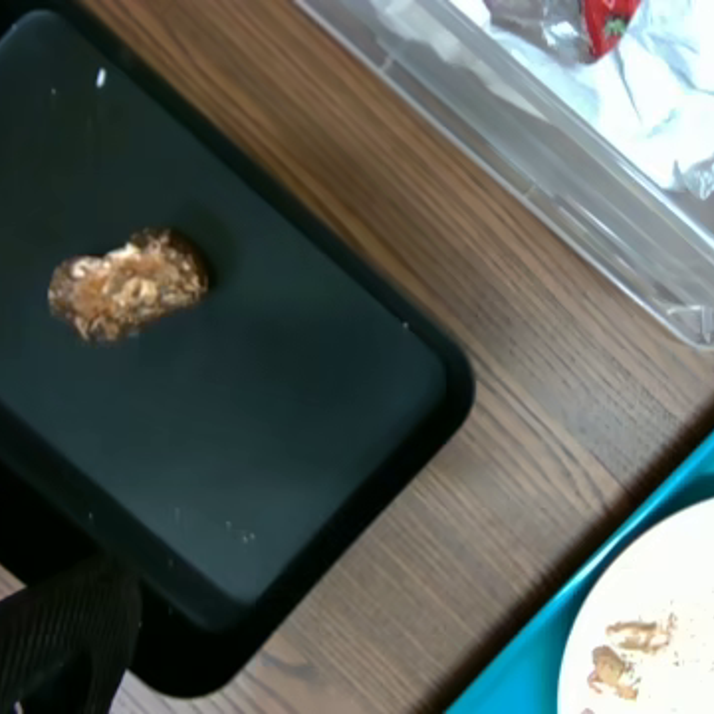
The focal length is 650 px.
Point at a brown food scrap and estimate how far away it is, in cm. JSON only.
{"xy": [125, 288], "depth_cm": 27.2}
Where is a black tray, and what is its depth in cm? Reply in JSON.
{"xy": [229, 437], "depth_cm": 29.7}
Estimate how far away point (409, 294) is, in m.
0.30
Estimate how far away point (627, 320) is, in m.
0.30
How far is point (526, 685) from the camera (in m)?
0.30
